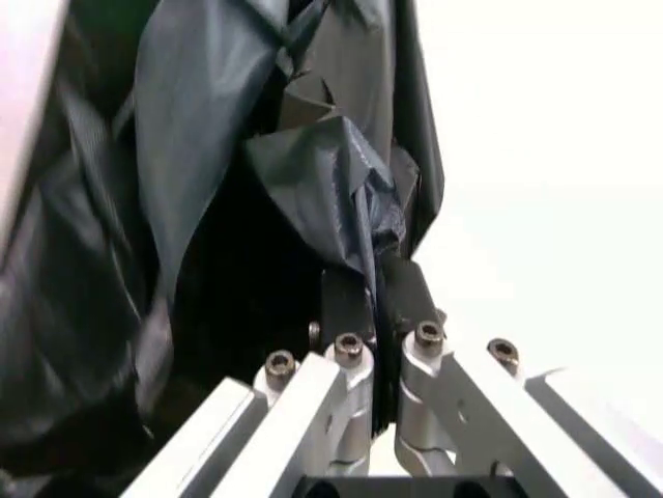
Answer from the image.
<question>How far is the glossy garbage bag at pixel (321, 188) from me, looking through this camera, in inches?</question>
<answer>4.5 in</answer>
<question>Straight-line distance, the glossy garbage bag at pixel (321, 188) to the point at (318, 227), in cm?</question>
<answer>1.0 cm</answer>
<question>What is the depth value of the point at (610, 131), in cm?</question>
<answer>28.7 cm</answer>
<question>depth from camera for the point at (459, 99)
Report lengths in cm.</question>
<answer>29.1 cm</answer>
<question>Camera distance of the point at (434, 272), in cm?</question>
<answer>32.9 cm</answer>
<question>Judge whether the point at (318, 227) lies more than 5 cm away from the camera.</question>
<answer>Yep</answer>
